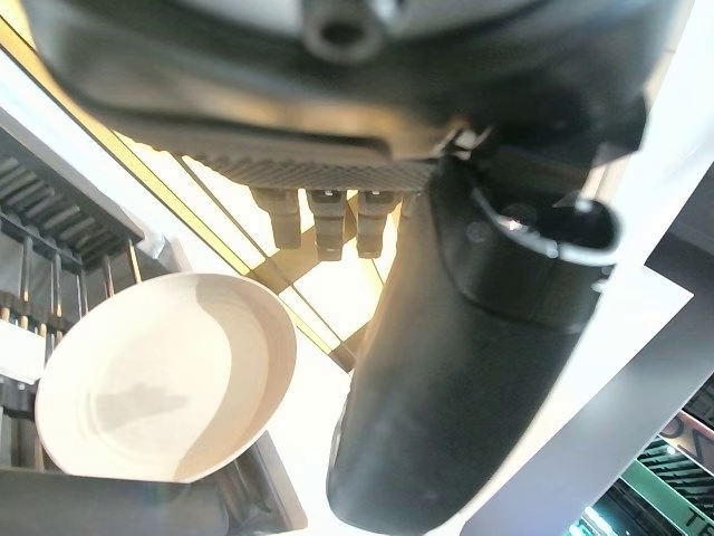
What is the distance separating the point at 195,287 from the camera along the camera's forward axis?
0.345 metres

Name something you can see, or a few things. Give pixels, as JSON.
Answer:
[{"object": "plate", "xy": [167, 380]}]

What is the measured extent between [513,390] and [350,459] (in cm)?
4.7

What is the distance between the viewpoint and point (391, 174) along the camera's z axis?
0.214ft

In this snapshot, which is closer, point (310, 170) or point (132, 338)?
point (310, 170)

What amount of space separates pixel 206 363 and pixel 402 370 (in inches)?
11.48

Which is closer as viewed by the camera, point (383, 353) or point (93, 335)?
point (383, 353)

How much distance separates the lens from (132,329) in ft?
1.031

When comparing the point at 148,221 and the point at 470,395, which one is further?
the point at 148,221

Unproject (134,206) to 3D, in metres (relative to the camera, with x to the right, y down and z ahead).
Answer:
(-0.342, -0.111, 0.489)

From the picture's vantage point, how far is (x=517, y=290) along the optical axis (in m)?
0.054

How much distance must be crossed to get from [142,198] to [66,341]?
303 mm

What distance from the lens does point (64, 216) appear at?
397 mm

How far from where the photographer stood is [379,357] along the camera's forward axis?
0.240ft

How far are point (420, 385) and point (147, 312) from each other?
340 millimetres

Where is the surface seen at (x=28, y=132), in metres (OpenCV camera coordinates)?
(-0.379, -0.167, 0.369)

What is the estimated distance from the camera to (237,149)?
0.197ft

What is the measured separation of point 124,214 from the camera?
0.454 meters
